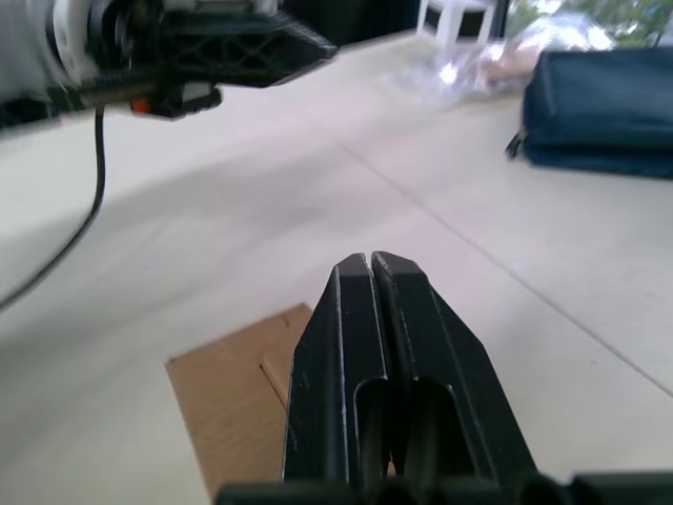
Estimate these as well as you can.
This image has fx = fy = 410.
Q1. How much more remote from the camera is the spot at pixel (376, 196) than the spot at pixel (240, 36)?
A1. 0.190 meters

Q2. Report the point-to-point distance between the spot at pixel (240, 36) and the spot at pixel (376, 196).
A2. 0.207 meters

Q3. If you stretched a string from the spot at pixel (301, 51) straight to the spot at pixel (363, 144), how long would it be?
A3. 0.264 meters

Q4. Which is at less depth: the spot at pixel (66, 48) or the spot at pixel (252, 470)?
A4. the spot at pixel (252, 470)

Q5. Can you tell how much farther the camera is from the spot at pixel (363, 144) than from the spot at pixel (301, 51)?
A5. 0.260 meters

Q6. Please verify whether the lens is less than 0.8 meters from the spot at pixel (473, 62). Return a boolean.
A6. true

